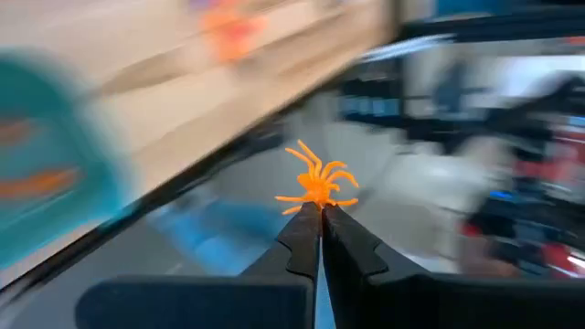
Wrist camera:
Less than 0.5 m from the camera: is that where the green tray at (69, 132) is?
yes
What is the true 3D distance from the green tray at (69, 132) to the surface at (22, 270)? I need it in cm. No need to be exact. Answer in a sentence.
The real-world distance between the green tray at (69, 132) and the surface at (22, 270) is approximately 13 cm.
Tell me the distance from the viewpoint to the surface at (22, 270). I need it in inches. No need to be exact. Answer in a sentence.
The camera sees the surface at (22, 270) at a depth of 11 in.
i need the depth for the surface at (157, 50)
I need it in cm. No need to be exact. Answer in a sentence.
In camera coordinates, the surface at (157, 50) has a depth of 32 cm.
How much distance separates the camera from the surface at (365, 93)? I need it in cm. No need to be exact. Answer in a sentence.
The distance from the camera to the surface at (365, 93) is 78 cm.
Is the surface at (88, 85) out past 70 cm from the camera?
no
